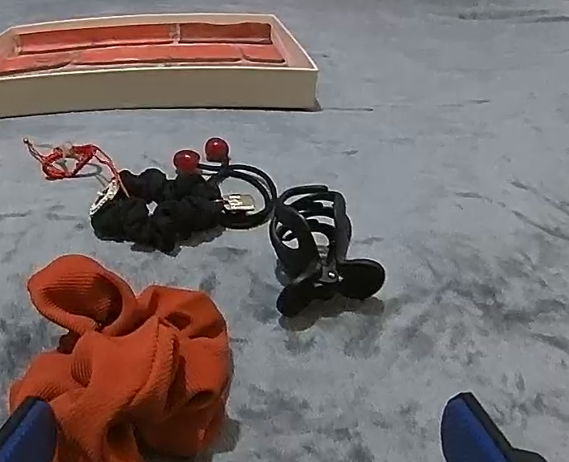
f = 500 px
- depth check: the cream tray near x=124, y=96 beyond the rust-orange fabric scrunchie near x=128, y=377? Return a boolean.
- True
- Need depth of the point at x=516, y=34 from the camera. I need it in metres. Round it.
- Roughly 0.66 m.
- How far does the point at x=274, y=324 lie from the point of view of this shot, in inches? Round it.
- Roughly 8 in.
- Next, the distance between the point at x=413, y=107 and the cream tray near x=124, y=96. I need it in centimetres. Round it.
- Roughly 25 cm.
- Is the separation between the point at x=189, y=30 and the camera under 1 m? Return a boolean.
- True
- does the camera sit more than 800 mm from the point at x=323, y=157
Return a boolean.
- False
